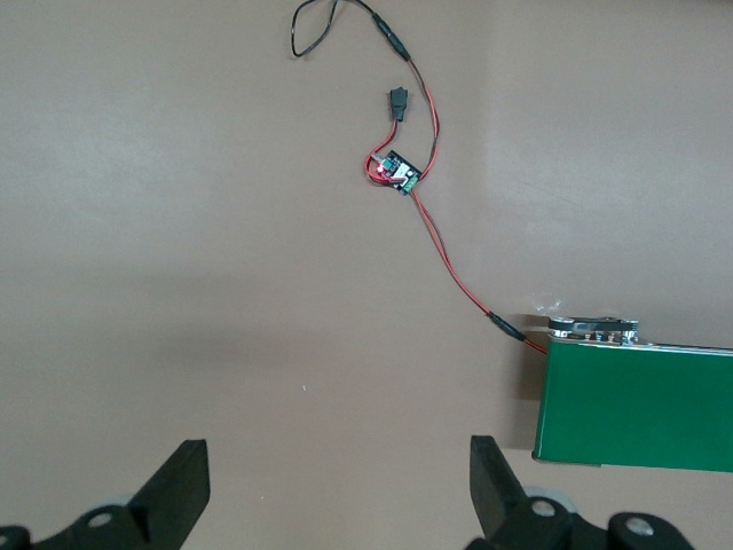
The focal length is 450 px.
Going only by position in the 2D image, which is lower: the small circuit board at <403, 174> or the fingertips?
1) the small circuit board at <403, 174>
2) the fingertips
2)
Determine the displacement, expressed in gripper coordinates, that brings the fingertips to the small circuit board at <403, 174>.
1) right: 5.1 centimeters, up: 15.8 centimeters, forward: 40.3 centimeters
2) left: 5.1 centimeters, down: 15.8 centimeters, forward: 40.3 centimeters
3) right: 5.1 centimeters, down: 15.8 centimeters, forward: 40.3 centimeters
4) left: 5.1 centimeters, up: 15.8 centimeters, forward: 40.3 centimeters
1)
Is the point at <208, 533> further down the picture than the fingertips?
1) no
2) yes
2)
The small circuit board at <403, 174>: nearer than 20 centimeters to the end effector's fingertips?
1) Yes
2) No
2)
